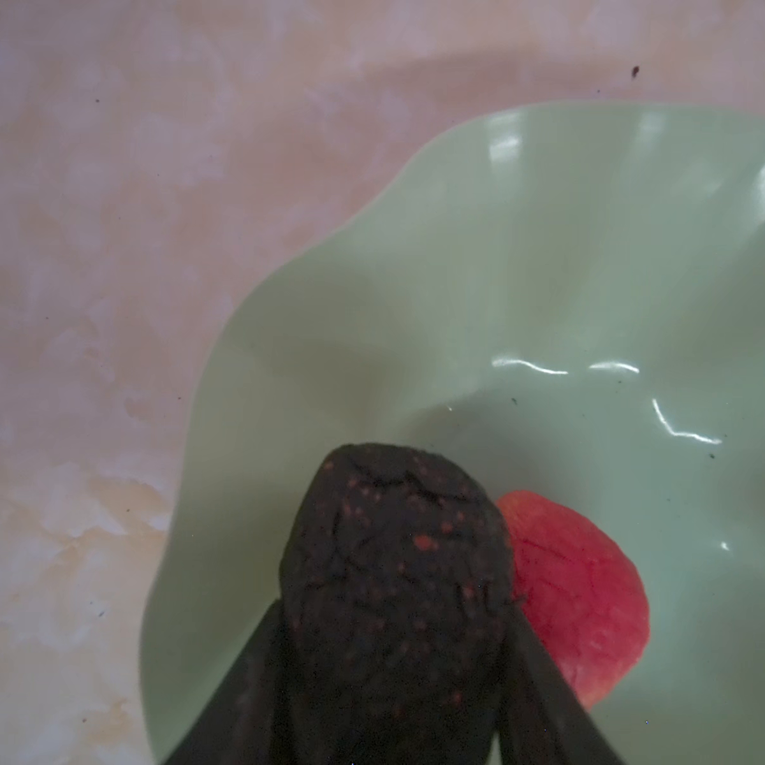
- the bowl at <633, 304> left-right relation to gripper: right
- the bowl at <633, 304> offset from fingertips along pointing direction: 3 inches
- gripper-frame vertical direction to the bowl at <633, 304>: up
